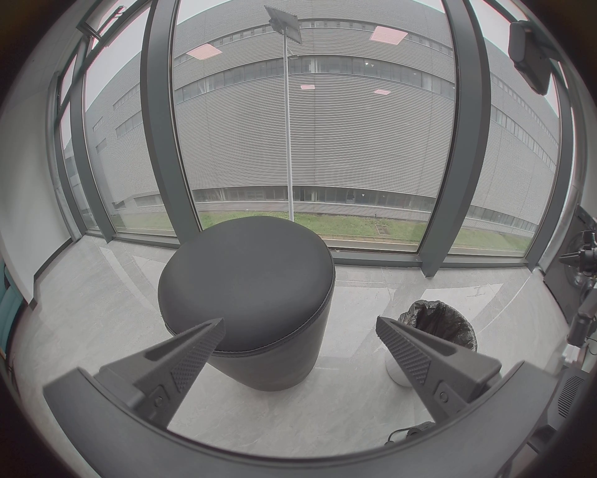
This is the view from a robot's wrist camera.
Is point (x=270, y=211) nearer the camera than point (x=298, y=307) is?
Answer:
no
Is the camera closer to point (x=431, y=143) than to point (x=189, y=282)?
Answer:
no
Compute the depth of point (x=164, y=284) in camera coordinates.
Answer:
21.0 centimeters
